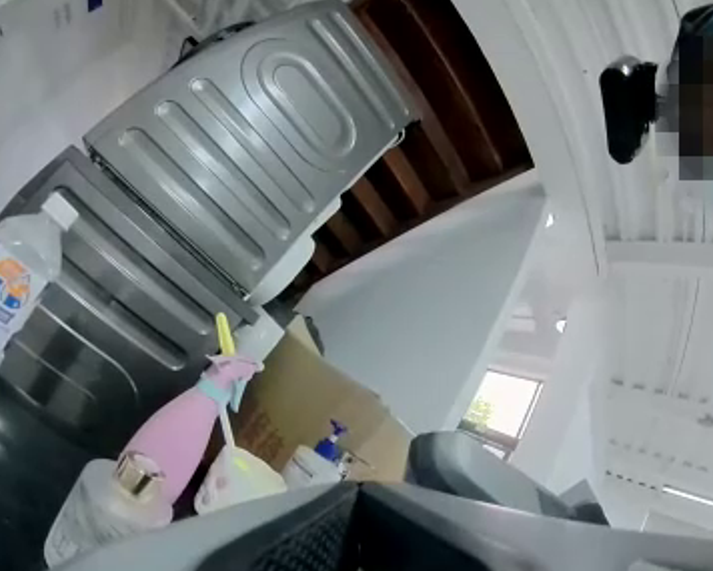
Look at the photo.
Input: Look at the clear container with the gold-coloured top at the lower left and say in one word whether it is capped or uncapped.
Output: Capped
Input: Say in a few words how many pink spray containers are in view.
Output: Just one
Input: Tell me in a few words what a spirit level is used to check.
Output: Whether a surface is level
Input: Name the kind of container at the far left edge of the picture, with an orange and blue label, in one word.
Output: Bottle
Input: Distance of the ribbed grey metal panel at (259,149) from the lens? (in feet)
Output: 2.2
